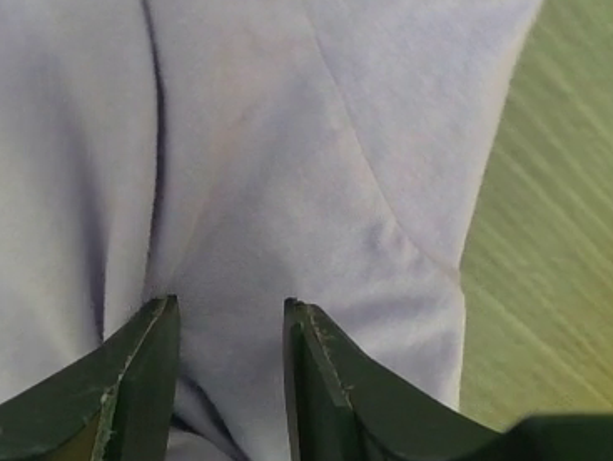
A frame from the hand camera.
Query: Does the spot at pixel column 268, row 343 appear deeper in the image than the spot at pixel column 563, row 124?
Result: No
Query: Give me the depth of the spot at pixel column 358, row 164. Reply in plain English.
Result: Along the camera's viewing axis, the spot at pixel column 358, row 164 is 160 millimetres out.
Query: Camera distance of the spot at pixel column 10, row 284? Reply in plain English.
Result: In camera coordinates, the spot at pixel column 10, row 284 has a depth of 132 millimetres.
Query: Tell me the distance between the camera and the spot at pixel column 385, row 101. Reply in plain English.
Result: The range from the camera to the spot at pixel column 385, row 101 is 159 millimetres.
